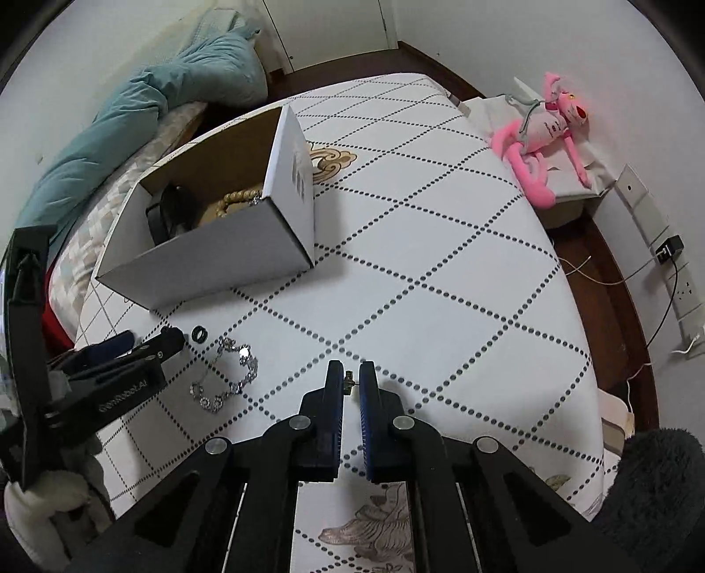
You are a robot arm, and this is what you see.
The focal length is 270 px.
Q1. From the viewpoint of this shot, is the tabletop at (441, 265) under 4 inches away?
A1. Nope.

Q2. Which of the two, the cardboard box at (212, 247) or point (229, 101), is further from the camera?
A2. Point (229, 101), I'd say.

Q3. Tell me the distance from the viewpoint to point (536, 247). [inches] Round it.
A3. Its depth is about 6 inches.

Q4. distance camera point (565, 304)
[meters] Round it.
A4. Around 0.13 meters.

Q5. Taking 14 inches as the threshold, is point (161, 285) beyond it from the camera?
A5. Nope.

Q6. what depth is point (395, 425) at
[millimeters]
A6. Around 71 millimeters.

